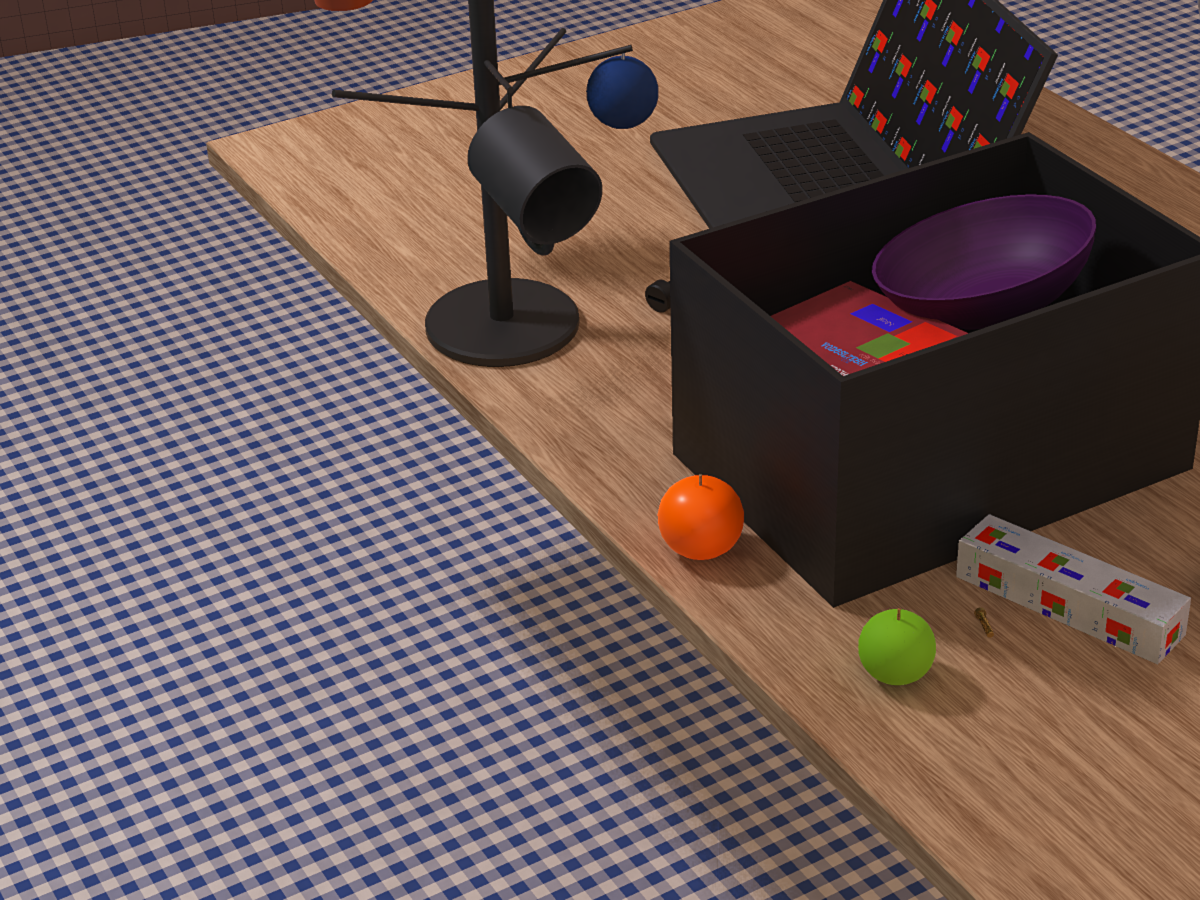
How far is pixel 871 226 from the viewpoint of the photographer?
2005 mm

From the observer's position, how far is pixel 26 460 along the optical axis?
3470 millimetres

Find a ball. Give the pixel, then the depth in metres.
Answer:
[622,92], 2.033 metres

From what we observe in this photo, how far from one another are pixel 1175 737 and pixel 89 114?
3248 millimetres

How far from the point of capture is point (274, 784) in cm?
285.1

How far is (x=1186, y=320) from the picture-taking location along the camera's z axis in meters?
1.883

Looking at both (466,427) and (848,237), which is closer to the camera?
(848,237)

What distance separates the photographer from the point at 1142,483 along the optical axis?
6.438 feet

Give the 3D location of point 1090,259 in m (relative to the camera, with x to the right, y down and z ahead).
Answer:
(0.440, -0.171, 2.017)

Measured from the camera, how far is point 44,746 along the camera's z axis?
2.924 meters

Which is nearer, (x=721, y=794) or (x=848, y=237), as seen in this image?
(x=848, y=237)

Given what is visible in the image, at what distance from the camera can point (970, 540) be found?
1847 mm

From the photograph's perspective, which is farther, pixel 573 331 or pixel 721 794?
pixel 721 794

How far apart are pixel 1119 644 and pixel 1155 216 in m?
0.382

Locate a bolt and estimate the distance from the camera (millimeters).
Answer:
(984, 621), 1810 millimeters

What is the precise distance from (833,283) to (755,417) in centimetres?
21.2

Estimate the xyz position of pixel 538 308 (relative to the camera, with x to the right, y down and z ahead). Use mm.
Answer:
(-61, -140, 2223)

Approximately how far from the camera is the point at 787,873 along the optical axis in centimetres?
269.4

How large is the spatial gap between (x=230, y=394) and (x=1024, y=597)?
2020mm
